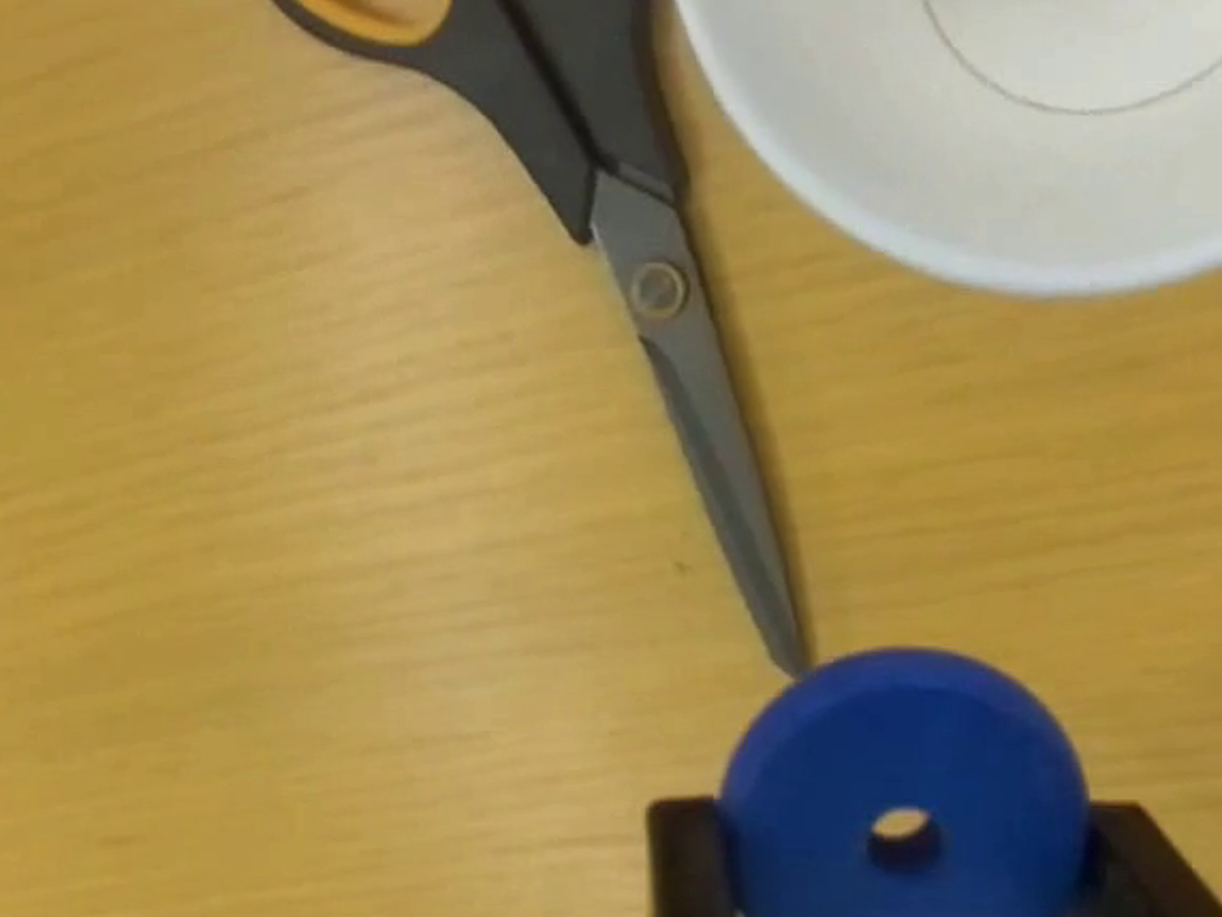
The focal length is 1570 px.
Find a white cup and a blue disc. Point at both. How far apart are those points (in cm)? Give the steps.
White cup: at (1071, 99), depth ≈ 26.0 cm
Blue disc: at (900, 772), depth ≈ 15.2 cm
Difference in the image plane ≈ 11.6 cm
Depth difference = 26.0 - 15.2 = 10.8 cm
Distance = √(difference in the image plane² + depth difference²) = √(11.6² + 10.8²) = 15.8 cm
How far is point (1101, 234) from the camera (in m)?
0.180
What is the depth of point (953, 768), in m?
0.151
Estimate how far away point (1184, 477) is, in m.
0.283
